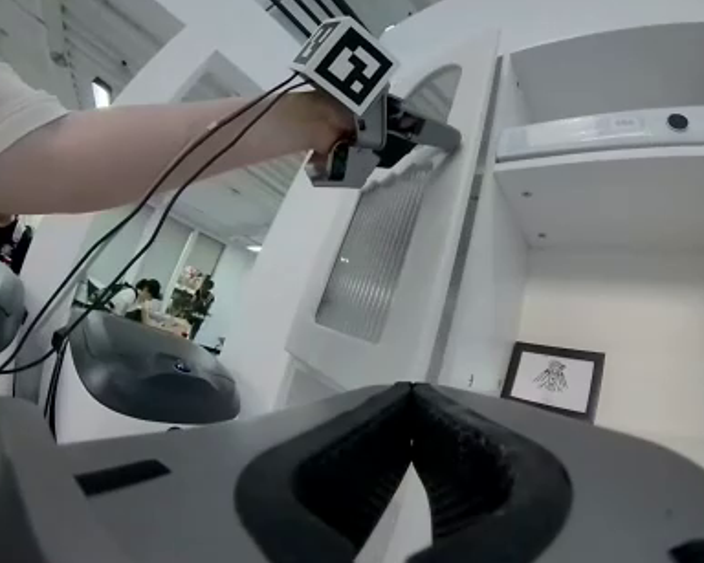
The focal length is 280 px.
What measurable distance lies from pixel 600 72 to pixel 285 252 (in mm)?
1264

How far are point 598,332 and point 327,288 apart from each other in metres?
0.45

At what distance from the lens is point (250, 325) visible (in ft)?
4.13

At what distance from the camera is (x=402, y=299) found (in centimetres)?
30.9

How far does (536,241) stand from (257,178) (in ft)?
10.16

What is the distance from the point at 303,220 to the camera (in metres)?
1.26

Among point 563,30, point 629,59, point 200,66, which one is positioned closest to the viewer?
point 629,59

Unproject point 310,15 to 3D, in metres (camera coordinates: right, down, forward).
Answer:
(-0.441, -1.980, 1.600)

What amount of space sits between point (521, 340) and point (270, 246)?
126.3 cm

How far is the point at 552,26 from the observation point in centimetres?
57.7

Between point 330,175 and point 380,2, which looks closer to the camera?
point 330,175

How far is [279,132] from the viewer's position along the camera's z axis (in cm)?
24.8

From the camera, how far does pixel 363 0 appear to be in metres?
2.55

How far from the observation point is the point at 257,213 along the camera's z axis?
13.650ft

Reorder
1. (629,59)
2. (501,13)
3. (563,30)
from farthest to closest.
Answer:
(501,13) > (563,30) > (629,59)

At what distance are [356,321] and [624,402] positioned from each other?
416 millimetres

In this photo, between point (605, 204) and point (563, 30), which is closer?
point (605, 204)

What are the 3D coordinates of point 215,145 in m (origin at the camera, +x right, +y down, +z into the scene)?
(-0.129, -0.117, 0.232)

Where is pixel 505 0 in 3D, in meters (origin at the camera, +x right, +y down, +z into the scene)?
(0.710, -1.467, 0.855)

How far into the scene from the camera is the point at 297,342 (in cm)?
45.8

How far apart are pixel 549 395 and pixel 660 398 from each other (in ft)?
0.57

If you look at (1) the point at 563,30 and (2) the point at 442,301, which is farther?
(1) the point at 563,30

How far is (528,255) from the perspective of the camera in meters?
0.45
